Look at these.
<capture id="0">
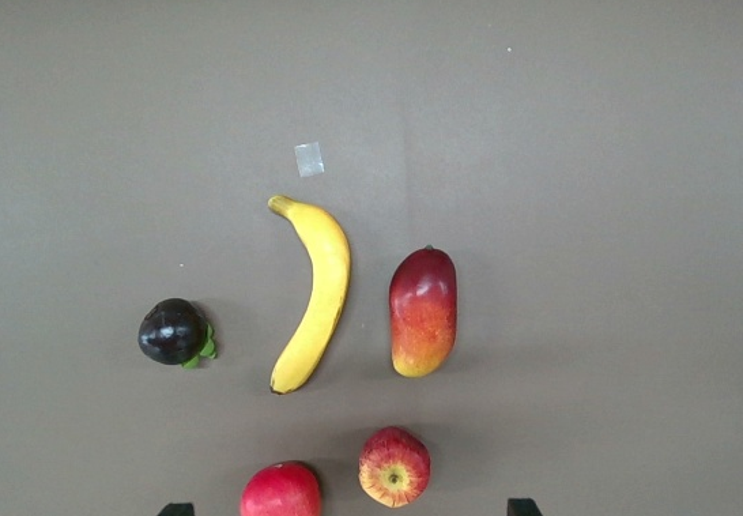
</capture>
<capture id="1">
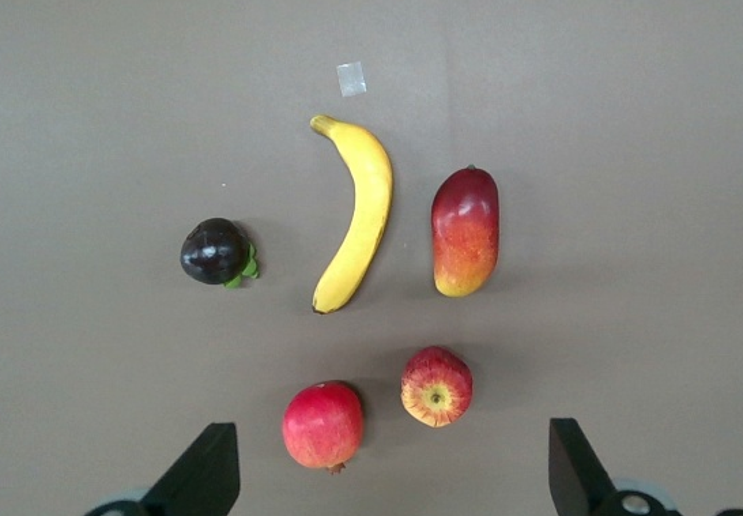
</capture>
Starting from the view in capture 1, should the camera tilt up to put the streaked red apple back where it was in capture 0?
yes

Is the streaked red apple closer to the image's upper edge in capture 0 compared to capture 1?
no

